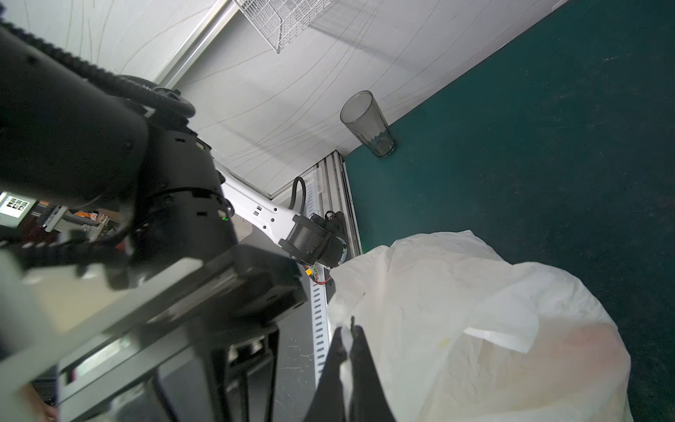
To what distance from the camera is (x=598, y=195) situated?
33.1cm

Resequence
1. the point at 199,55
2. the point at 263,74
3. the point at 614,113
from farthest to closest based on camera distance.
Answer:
the point at 263,74
the point at 199,55
the point at 614,113

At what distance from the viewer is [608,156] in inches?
13.55

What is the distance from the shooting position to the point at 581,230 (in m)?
0.325

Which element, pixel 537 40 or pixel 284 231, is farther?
pixel 537 40

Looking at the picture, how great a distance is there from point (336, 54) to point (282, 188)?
0.429m

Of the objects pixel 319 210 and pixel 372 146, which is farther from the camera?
pixel 319 210

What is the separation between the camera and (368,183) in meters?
0.597

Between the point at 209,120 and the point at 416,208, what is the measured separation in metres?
0.556

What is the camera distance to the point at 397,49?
1.777ft

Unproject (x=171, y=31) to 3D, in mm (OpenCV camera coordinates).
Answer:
(-340, -319, 462)

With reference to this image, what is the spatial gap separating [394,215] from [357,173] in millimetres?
176

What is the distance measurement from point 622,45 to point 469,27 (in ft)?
0.846

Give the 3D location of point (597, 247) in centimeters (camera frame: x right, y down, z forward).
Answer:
(33.0, 5.0, 30.9)

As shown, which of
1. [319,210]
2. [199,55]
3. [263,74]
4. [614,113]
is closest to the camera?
[614,113]

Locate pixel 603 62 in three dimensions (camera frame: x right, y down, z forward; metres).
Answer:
(0.443, -0.230, 0.404)

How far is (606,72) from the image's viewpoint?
0.394m

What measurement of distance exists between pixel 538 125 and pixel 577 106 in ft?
0.190

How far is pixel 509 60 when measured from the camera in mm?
516

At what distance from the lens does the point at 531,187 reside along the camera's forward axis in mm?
383

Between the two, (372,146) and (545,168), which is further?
(372,146)

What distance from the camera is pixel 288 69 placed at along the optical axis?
54.9 centimetres

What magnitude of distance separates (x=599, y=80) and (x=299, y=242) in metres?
0.569
